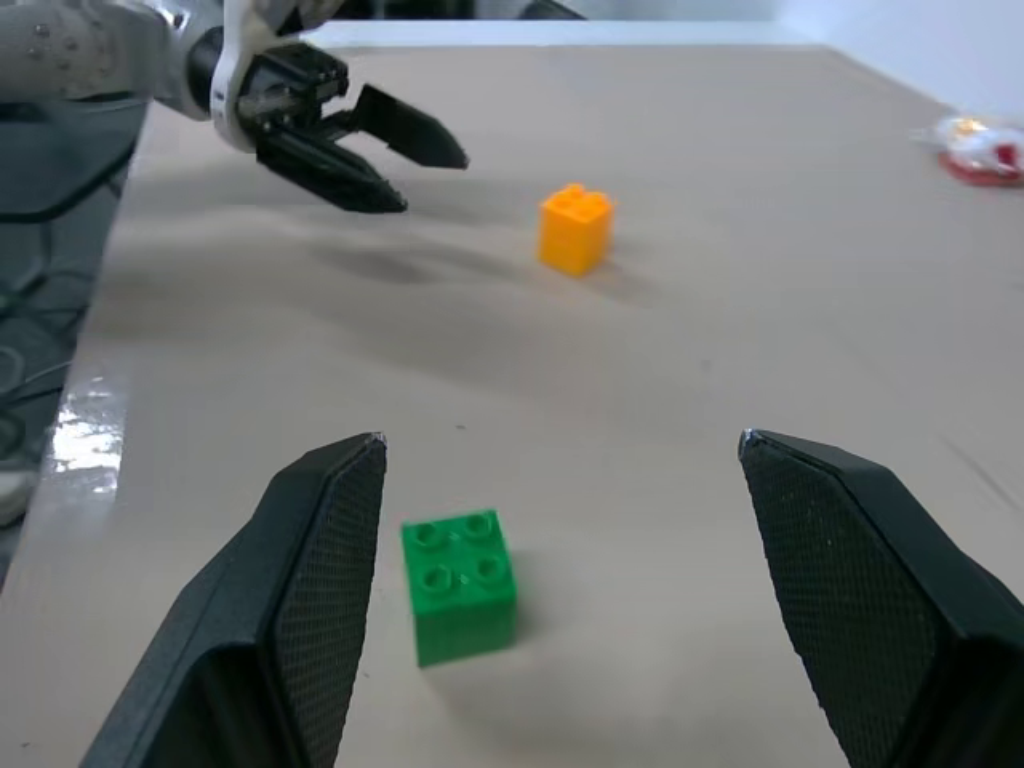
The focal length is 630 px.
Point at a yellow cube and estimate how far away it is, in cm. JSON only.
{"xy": [573, 215], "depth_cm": 35.3}
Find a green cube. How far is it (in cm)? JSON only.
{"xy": [456, 556], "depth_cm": 19.4}
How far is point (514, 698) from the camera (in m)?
0.19
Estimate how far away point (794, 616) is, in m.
0.08
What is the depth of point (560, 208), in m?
0.36
